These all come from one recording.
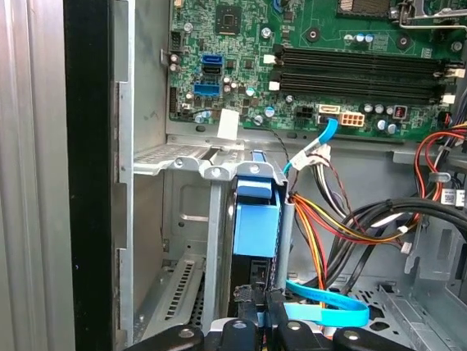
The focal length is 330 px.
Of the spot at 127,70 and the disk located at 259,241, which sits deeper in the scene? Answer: the disk located at 259,241
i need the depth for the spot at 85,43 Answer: around 5.2 inches
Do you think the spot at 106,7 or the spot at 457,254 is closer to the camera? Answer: the spot at 106,7
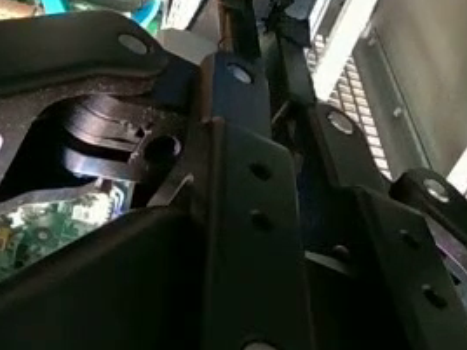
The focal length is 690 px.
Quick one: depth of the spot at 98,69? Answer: around 3.9 inches
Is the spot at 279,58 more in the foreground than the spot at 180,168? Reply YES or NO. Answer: NO
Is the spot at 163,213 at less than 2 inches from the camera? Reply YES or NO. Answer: NO
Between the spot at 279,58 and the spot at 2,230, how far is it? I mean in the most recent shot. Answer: around 11.8 inches
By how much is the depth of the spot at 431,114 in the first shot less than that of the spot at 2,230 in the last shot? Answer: 4.8 inches
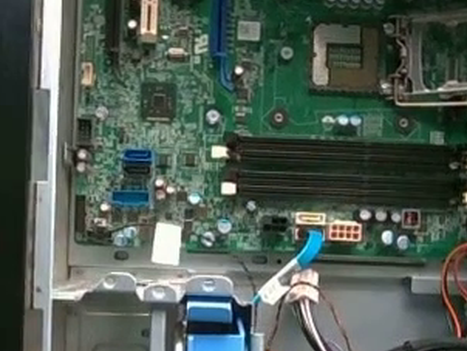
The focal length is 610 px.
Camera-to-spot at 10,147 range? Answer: around 8.0 inches
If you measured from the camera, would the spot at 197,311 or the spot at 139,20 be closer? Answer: the spot at 197,311
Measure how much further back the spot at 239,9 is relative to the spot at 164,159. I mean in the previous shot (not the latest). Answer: around 1.3 inches
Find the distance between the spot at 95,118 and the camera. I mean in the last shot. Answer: around 14.3 inches
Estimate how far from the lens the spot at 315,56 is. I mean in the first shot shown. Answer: around 10.8 inches
